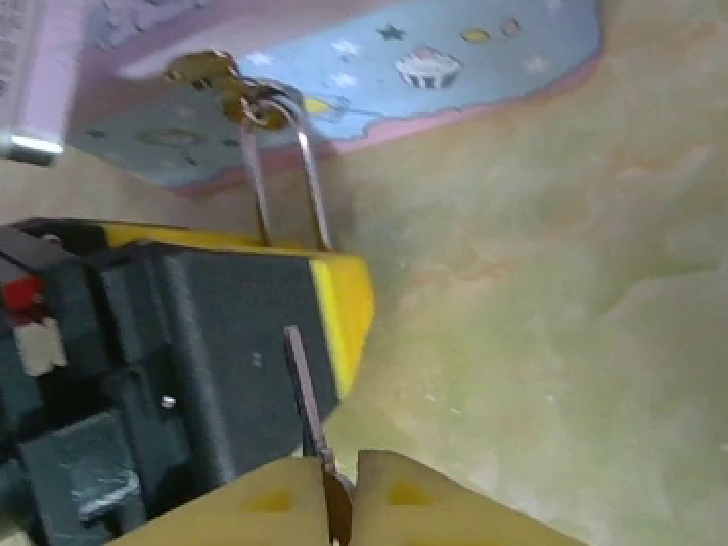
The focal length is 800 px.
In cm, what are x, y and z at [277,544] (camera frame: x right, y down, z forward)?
(-0.8, 2.4, 7.4)

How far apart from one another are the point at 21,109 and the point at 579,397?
0.441 feet

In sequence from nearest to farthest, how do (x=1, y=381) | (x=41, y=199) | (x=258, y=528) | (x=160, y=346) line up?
1. (x=258, y=528)
2. (x=1, y=381)
3. (x=160, y=346)
4. (x=41, y=199)

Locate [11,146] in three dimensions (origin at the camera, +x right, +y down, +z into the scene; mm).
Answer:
(-68, -24, 148)

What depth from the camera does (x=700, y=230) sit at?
18.0 cm

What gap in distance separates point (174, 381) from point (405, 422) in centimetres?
6.9

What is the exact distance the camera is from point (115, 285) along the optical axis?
156 mm

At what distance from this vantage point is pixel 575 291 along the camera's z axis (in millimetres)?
194

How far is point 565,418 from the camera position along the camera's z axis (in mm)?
187

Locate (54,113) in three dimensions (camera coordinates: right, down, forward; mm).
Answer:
(-61, -31, 151)

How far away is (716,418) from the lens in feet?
0.553

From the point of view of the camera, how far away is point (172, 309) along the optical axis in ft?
0.532

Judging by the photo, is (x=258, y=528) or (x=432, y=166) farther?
(x=432, y=166)

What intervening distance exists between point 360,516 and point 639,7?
6.74 inches

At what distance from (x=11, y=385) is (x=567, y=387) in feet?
0.392

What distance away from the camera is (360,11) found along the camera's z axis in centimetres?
17.7

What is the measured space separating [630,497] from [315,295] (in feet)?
0.259

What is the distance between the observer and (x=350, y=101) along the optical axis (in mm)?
218

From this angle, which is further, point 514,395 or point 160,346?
point 514,395

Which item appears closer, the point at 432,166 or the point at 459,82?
the point at 459,82

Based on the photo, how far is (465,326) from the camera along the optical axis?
20.9 cm

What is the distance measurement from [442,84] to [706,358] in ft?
0.301

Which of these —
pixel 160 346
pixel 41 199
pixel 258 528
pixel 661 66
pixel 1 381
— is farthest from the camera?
pixel 41 199
